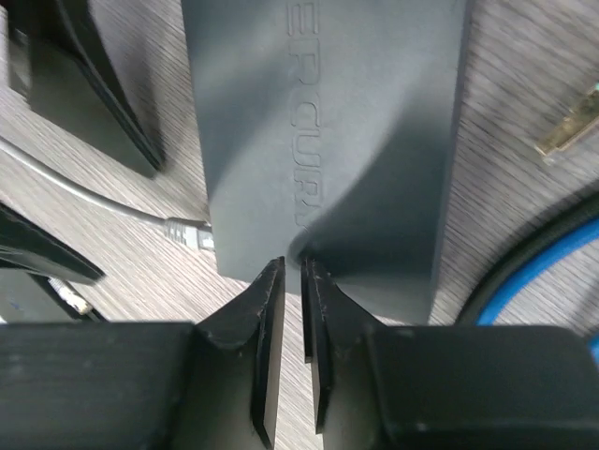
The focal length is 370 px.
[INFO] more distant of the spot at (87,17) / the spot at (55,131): the spot at (55,131)
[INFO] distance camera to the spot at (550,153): 110 millimetres
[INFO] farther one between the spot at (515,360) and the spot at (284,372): the spot at (284,372)
